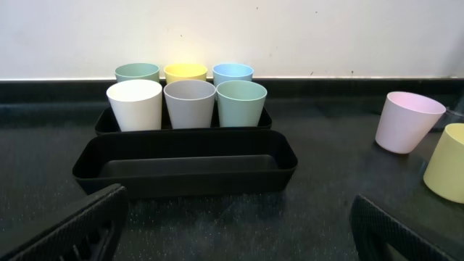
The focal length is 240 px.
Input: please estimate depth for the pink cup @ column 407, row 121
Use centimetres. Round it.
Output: about 35cm
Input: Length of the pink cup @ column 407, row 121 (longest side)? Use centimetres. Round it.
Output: about 10cm
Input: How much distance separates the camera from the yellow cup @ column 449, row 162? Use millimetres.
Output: about 292mm
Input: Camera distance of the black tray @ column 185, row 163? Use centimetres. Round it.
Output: about 34cm
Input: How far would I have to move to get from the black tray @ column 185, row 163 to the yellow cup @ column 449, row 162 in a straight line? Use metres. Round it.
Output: about 0.34m
